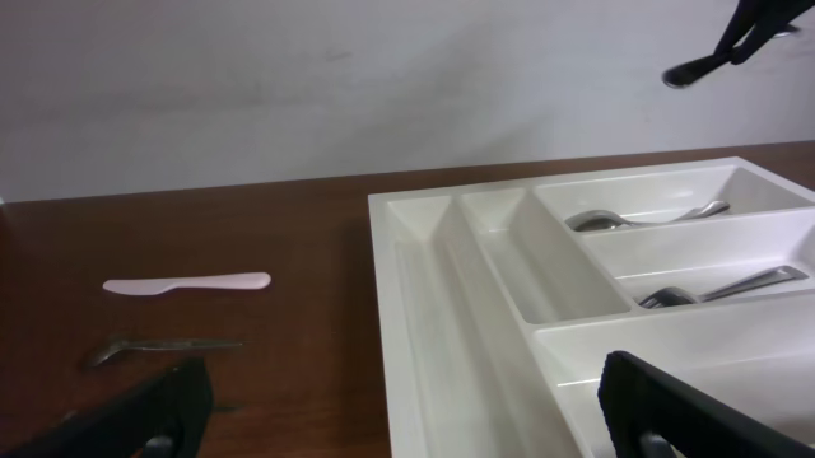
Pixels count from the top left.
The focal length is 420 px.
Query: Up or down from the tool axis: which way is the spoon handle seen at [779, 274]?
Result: down
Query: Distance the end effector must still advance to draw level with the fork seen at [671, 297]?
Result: ~8.4 inches
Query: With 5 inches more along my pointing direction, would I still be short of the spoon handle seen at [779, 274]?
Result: yes
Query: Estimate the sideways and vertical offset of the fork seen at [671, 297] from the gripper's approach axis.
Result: right by 8.7 inches / down by 5.1 inches
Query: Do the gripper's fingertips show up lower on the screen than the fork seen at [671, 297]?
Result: yes
